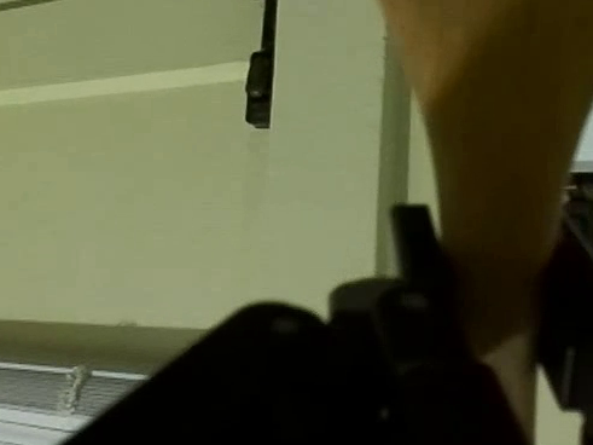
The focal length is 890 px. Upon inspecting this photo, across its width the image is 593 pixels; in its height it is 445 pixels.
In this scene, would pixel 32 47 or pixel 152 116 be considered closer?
pixel 152 116

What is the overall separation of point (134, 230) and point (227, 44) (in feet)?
0.65

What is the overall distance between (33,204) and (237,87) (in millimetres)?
282

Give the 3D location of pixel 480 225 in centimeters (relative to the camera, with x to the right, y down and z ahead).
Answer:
(2.8, 0.0, 13.6)

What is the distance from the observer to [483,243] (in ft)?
0.45

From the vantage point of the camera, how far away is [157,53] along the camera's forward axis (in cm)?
84.5

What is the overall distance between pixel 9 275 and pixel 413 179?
21.10 inches

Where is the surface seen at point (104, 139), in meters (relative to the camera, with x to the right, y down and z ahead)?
(-0.191, -0.083, 0.885)

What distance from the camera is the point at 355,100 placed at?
576mm

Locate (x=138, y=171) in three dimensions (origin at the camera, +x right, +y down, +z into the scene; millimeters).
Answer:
(-152, -50, 855)

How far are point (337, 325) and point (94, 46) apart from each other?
32.45 inches

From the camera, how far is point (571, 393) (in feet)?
0.45

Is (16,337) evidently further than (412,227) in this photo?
Yes

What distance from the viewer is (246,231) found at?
77.4 centimetres

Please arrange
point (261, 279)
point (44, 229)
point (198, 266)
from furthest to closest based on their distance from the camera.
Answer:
point (44, 229) → point (198, 266) → point (261, 279)

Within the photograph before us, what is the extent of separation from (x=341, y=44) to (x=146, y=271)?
345 mm

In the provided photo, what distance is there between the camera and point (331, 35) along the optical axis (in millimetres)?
589

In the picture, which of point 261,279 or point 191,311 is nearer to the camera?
point 261,279

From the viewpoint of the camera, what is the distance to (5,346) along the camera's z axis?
3.065ft

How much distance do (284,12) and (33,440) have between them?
1.563 feet

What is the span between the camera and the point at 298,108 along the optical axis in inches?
23.60

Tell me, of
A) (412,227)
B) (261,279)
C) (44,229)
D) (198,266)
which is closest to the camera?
(412,227)

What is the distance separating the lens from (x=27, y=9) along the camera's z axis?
0.96 m
